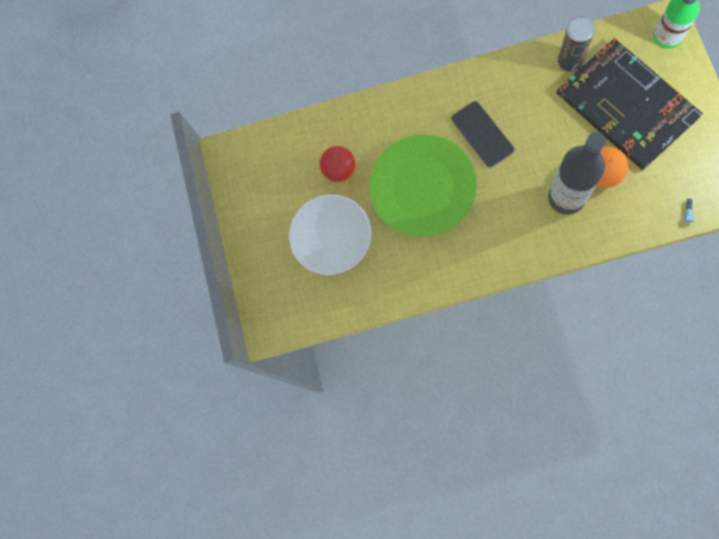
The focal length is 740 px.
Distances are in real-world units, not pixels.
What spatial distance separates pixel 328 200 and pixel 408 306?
0.275 metres

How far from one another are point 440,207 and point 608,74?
1.462ft

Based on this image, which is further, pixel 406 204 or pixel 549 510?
pixel 549 510

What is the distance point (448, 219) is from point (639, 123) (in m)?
0.435

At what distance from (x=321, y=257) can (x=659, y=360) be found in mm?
1327

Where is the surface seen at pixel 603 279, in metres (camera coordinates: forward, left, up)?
(2.397, -0.791, -0.031)

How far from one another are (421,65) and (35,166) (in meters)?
1.461

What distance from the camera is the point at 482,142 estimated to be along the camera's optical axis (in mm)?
1547

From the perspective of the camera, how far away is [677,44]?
1.546 metres

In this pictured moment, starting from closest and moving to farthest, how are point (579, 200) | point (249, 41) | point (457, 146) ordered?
point (579, 200)
point (457, 146)
point (249, 41)

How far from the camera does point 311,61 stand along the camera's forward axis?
8.803ft

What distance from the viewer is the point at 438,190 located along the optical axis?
1.540 m

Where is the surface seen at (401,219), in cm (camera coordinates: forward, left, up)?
(152.8, -8.7, 10.4)

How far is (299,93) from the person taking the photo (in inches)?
104.75

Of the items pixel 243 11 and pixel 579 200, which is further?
pixel 243 11

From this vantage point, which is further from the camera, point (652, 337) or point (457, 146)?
point (652, 337)

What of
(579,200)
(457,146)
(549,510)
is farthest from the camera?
(549,510)

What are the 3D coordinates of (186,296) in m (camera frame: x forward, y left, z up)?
(2.543, 0.597, -0.095)

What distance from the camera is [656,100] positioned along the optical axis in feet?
4.963

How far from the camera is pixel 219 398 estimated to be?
245.3 centimetres

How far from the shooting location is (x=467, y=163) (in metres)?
1.530

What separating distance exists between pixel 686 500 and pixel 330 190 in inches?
59.24

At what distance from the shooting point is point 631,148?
149.7 cm
